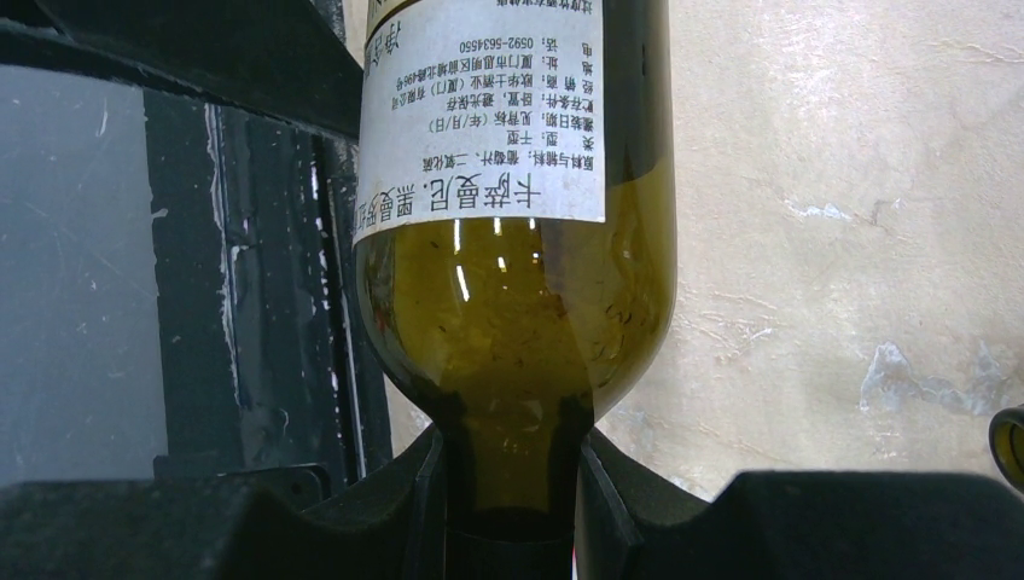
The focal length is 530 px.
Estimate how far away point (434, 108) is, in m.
0.095
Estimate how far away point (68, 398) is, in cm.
32.5
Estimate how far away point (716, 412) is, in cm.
25.2
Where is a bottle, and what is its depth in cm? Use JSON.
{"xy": [517, 193], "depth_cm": 9.0}
